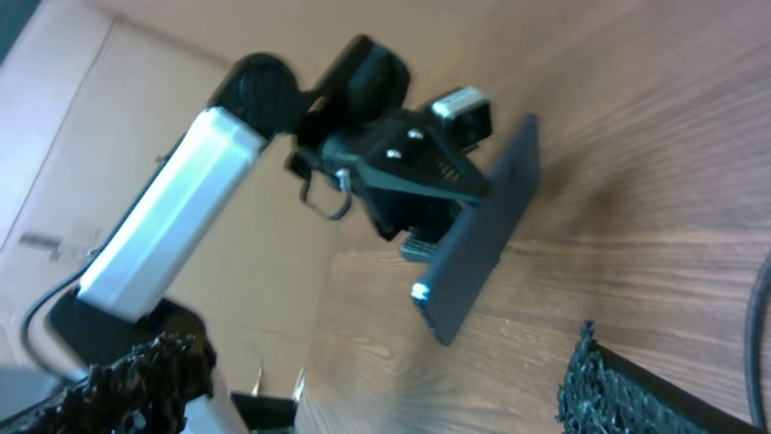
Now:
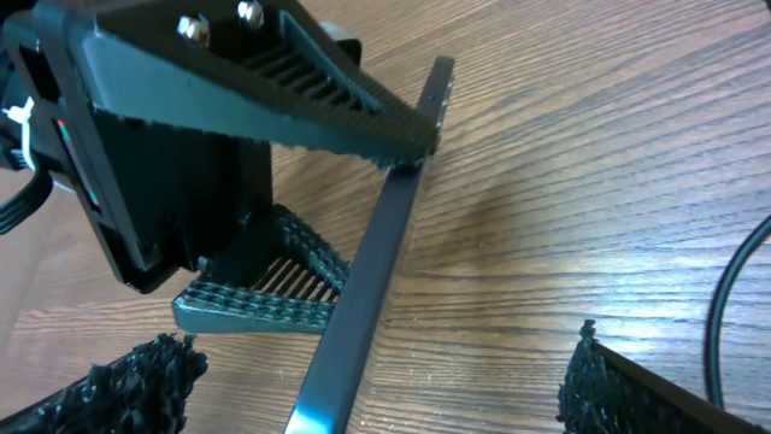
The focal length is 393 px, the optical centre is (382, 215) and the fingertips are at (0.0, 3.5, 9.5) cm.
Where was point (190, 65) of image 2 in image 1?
[394, 172]
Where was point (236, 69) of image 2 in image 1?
[410, 169]
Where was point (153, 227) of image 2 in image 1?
[389, 216]
